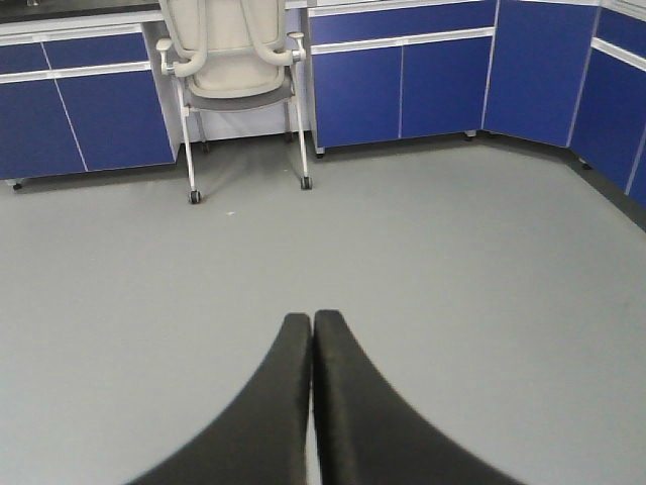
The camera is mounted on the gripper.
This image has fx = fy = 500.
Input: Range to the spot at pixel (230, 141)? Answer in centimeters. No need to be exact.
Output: Looks like 259 centimeters.
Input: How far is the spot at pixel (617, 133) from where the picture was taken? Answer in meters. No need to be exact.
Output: Approximately 1.81 meters.
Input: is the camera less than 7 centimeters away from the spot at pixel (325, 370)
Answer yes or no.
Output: no
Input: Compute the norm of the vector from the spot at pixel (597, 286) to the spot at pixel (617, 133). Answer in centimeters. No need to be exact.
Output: That's roughly 65 centimeters.
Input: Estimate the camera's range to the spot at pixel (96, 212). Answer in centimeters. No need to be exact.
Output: 206 centimeters, roughly.
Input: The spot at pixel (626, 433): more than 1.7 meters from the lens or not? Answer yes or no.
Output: no
